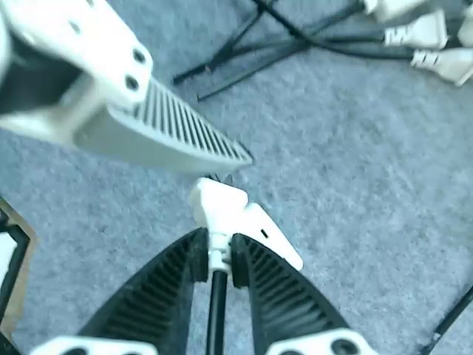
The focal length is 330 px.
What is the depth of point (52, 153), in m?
0.208
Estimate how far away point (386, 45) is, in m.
0.218
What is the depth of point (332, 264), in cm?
21.7
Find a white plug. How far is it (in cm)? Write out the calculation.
Pixel: (426, 32)
Endpoints: (387, 28), (446, 28)
Apparent size = 446 - 387 = 59 px
Real size ~ 3.7 cm
Distance from the camera = focal length * real size / apparent size = 330 * 3.7 / 59 = 20.7 cm
